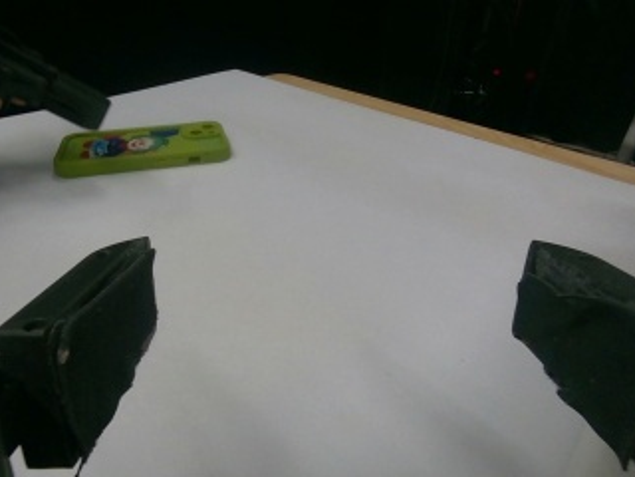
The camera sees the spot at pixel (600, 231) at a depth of 31.2 centimeters.
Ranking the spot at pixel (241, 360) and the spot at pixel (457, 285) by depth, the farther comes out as the spot at pixel (457, 285).
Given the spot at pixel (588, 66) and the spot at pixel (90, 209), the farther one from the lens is the spot at pixel (588, 66).
